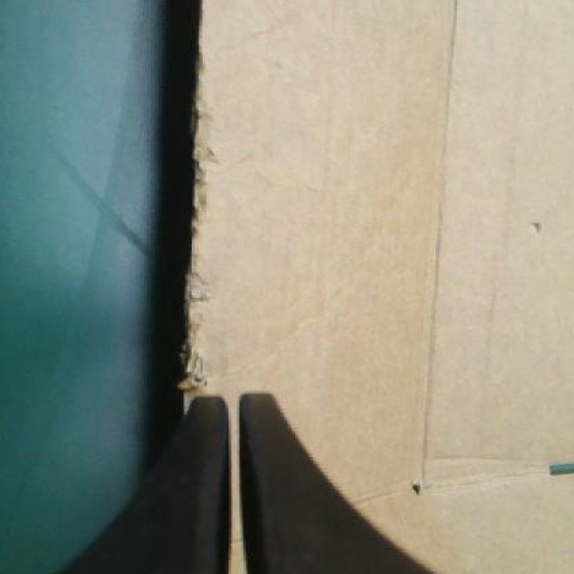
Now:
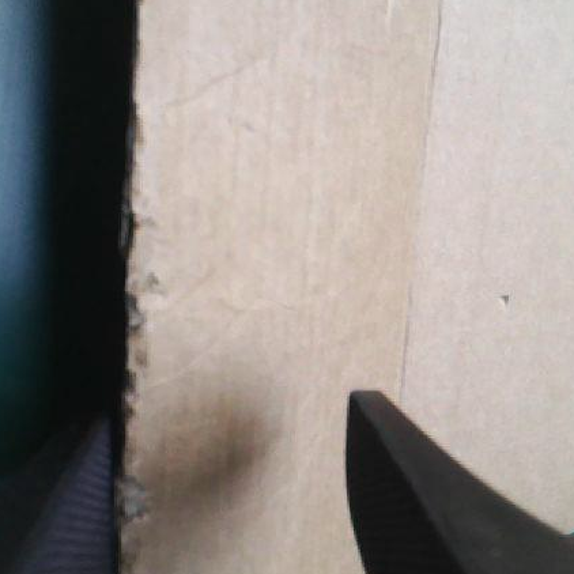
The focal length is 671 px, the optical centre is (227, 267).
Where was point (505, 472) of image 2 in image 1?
[547, 378]
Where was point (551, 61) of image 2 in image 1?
[569, 33]
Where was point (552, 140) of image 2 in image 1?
out of view
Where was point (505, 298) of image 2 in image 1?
[536, 225]
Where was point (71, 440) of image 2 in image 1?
on the gripper
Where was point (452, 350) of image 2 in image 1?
[484, 263]
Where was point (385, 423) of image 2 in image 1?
on the gripper
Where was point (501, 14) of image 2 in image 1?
out of view
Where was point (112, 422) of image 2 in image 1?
on the gripper
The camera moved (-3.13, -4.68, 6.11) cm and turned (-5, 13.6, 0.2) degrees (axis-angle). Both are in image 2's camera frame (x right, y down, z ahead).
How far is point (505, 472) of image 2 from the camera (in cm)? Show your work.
Same point in image 1: (547, 378)
Lens distortion: small
Corrected for the turn = (547, 378) rotated by (5, -13.6, -0.2) degrees = (366, 311)
Disparity in y = 311 - 472 = -161 px
Pixels from centre = 311 - 267 = 44 px
Depth = (focal length * move down - pixels from centre * move ahead) / disparity = (671 * (-4.68) - 44 * 6.11) / (-161) = (-3140.28 - 268.84) / (-161) = -3409.12 / (-161) = 21.2 cm
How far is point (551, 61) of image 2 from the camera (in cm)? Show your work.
Same point in image 1: (569, 33)
Lens distortion: small
Corrected for the turn = (569, 33) rotated by (5, -13.6, -0.2) degrees = (394, -12)
Disparity in x = 394 - 551 = -157 px
Pixels from centre = 394 - 227 = 167 px
Depth = (focal length * move right - pixels from centre * move ahead) / disparity = (671 * (-3.13) - 167 * 6.11) / (-157) = (-2100.23 - 1020.37) / (-157) = -3120.6 / (-157) = 19.9 cm
